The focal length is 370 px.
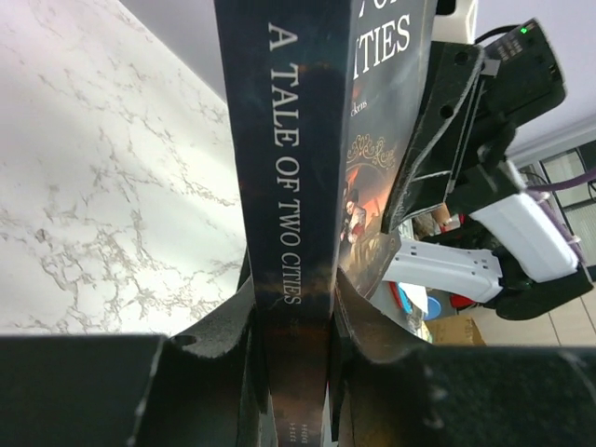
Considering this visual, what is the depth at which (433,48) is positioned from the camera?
0.718 feet

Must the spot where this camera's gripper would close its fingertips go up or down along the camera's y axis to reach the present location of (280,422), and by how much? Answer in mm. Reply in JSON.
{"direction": "down", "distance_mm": 53}

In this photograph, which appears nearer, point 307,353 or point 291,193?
point 291,193

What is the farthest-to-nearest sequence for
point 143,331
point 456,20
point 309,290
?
point 143,331, point 456,20, point 309,290

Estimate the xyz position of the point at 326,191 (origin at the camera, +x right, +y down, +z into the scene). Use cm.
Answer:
(0.4, -0.7, 7.2)

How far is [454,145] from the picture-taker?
0.763 feet

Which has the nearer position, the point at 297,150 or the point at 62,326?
the point at 297,150

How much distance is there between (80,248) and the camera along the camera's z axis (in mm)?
346

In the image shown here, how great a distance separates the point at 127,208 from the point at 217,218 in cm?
13.1

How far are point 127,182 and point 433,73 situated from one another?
340mm

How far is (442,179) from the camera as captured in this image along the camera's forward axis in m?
0.242

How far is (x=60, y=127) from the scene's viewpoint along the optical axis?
0.369m

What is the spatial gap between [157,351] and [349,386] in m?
0.045

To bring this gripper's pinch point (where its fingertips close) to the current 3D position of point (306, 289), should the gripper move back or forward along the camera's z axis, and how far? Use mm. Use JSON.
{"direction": "back", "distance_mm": 60}

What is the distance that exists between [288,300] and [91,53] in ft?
1.553

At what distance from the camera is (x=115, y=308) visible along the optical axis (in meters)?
0.353

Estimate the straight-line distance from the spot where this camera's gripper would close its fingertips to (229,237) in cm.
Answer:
37.7

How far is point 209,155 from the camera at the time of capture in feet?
1.753

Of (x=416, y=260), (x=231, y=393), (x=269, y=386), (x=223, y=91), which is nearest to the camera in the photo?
(x=231, y=393)

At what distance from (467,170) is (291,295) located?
28.7 cm

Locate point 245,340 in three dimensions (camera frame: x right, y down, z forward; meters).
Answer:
(-0.013, 0.025, 0.078)

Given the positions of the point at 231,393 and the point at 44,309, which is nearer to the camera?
the point at 231,393

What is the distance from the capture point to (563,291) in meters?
0.443

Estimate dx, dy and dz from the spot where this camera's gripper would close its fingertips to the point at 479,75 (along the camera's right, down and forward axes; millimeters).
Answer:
(110, -111, 74)

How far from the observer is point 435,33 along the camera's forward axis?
0.774 feet

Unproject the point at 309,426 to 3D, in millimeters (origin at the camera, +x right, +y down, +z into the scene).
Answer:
(2, 74, 133)

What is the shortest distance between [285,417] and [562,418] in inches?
4.58
